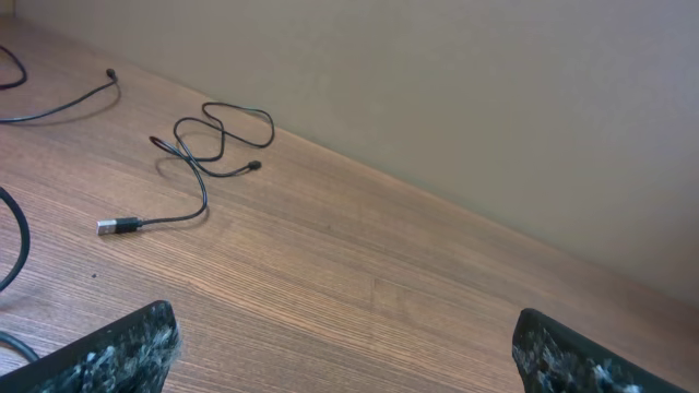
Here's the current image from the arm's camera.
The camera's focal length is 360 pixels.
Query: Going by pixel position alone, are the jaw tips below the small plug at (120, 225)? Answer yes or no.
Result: Yes.
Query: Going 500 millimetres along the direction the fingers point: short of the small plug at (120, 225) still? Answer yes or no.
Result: No.
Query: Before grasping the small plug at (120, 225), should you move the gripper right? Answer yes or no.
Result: No.
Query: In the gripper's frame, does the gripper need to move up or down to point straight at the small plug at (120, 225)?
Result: Down.
